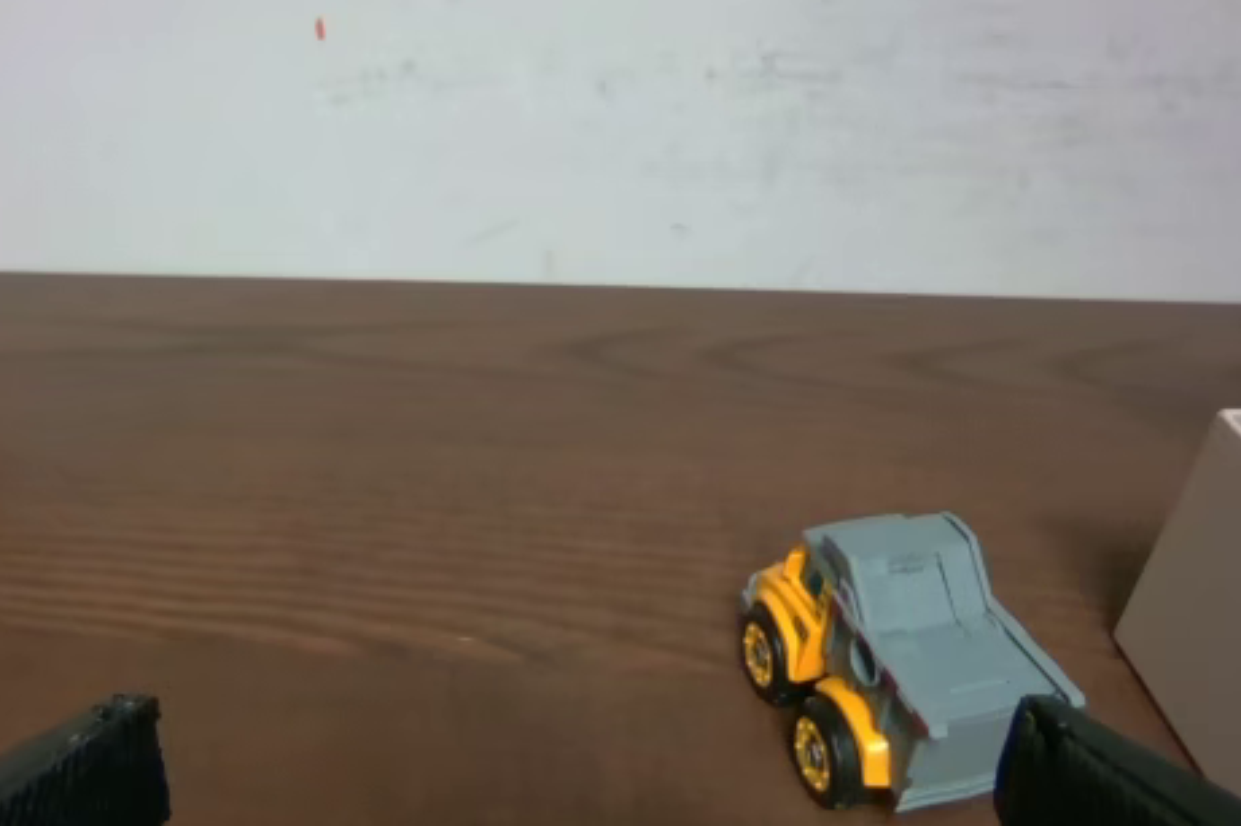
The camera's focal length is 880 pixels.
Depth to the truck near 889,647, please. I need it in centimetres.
24.6 cm
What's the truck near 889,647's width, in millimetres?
76 mm
